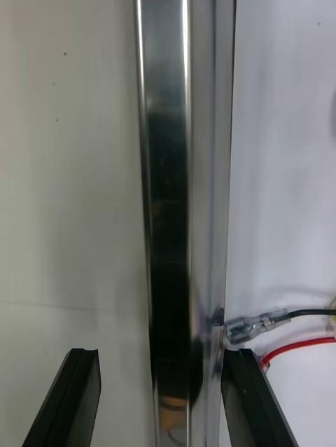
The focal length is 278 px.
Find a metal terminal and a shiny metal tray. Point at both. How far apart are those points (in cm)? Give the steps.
Metal terminal: pixel (256, 325), depth ≈ 10.1 cm
Shiny metal tray: pixel (168, 174), depth ≈ 6.0 cm
Difference across the image ≈ 5.8 cm
Depth difference = 10.1 - 6.0 = 4.1 cm
Straight-line distance = √(difference across the image² + depth difference²) = √(5.8² + 4.1²) = 7.1 cm
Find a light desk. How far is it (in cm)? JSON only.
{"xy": [69, 174], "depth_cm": 9.4}
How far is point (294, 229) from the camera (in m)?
0.089
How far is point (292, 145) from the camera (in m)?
0.082
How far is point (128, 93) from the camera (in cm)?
8.4
